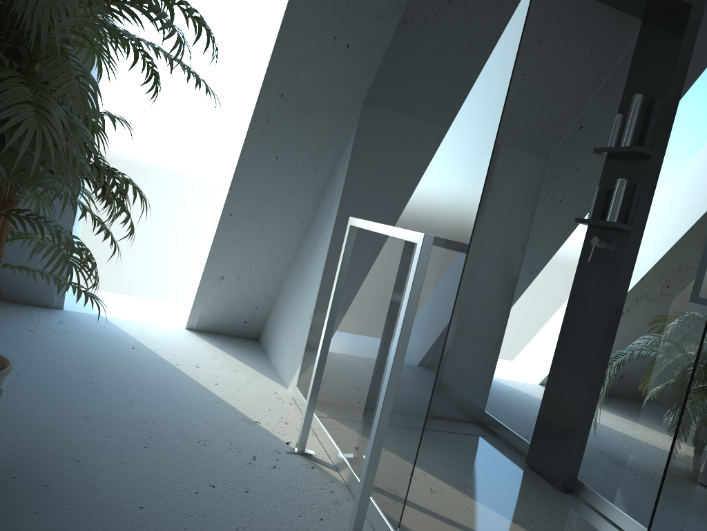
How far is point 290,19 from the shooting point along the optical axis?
7.91 feet

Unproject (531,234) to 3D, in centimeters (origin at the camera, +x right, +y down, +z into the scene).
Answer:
(89, -16, 304)

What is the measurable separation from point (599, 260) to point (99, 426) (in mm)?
1966

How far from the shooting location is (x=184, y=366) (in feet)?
9.48

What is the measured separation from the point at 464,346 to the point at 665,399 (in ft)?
3.48

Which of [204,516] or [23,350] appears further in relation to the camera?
[23,350]

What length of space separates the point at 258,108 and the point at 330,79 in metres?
0.34

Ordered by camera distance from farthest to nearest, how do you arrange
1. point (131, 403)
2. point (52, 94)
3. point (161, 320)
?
point (161, 320) → point (131, 403) → point (52, 94)

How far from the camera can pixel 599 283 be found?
2.45 m

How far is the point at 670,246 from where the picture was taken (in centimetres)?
224

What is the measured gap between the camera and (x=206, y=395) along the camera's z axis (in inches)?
101

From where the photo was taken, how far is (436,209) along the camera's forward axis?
1.80 m

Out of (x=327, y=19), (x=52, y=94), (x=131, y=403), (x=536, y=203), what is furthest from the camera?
(x=536, y=203)

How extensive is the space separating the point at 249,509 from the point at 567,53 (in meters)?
2.21

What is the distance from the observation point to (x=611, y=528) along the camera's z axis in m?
2.18

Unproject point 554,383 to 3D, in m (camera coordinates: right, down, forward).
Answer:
(0.85, 0.50, 2.59)

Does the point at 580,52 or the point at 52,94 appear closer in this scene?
the point at 52,94

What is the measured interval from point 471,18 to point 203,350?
7.09ft

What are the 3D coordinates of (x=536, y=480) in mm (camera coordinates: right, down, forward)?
(744, 876, 2494)

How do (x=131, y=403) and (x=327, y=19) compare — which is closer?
(x=131, y=403)

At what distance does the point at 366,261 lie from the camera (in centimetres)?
226

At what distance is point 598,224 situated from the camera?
95.4 inches

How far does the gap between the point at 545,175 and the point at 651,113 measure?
71 cm
